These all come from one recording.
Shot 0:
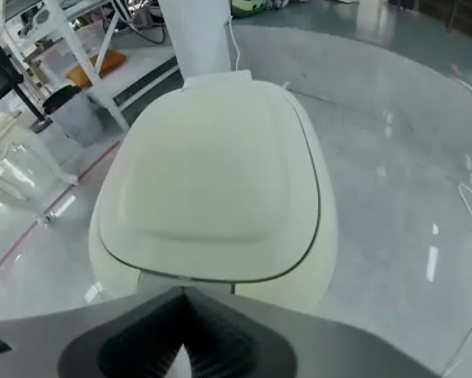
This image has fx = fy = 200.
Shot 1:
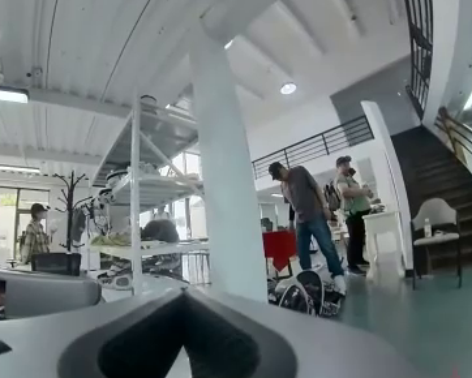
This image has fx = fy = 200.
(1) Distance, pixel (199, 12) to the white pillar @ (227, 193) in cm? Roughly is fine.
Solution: The real-world distance between pixel (199, 12) and the white pillar @ (227, 193) is approximately 145 cm.
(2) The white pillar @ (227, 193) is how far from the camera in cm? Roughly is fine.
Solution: The white pillar @ (227, 193) has a depth from the camera of 106 cm.
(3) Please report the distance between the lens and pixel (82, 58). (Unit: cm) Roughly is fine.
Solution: The picture puts pixel (82, 58) at a depth of 125 cm.
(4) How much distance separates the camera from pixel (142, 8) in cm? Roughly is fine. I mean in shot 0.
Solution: Looking through the camera, pixel (142, 8) is about 85 cm away.
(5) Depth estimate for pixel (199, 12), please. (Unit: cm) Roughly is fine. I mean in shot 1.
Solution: The camera is separated from pixel (199, 12) by 123 cm.
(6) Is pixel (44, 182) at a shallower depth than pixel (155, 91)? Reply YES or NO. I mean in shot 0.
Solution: YES.
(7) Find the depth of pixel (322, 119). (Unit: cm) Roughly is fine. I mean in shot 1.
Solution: Pixel (322, 119) is at a depth of 565 cm.
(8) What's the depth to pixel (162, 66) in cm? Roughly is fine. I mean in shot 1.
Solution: As far as I can tell, pixel (162, 66) is 166 cm from the camera.
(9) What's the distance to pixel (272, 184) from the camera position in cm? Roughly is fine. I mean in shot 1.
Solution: The range from the camera to pixel (272, 184) is 682 cm.
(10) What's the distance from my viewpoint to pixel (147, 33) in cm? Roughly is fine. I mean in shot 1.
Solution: The depth of pixel (147, 33) is 127 cm.
